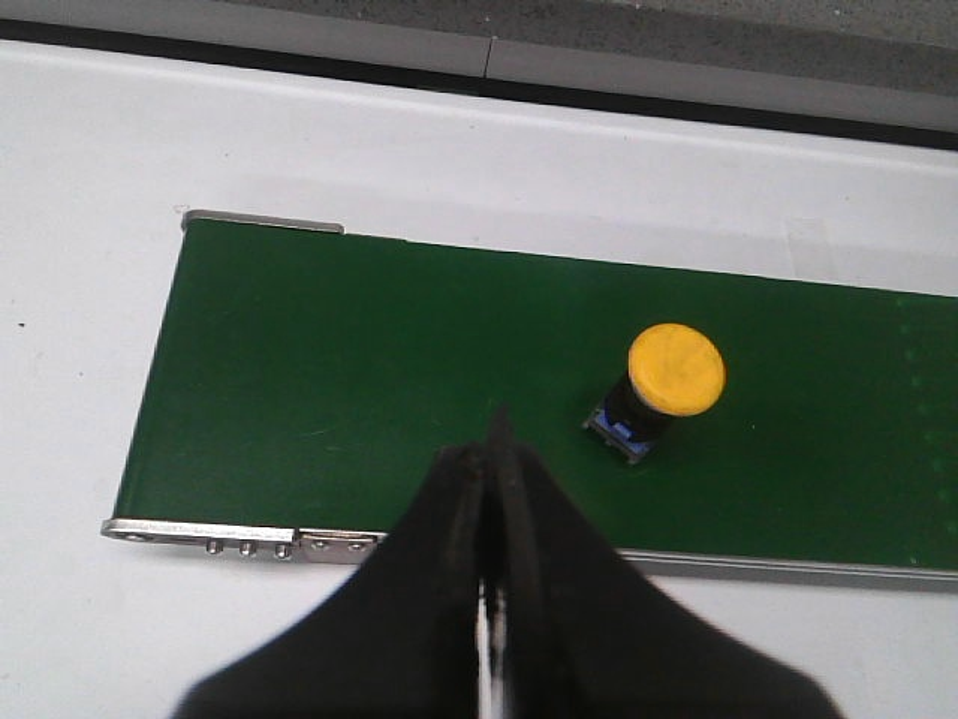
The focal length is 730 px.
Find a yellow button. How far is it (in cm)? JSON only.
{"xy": [677, 367], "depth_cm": 27.6}
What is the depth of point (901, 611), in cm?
40.1
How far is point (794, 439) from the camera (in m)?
0.36
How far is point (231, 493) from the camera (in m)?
0.32
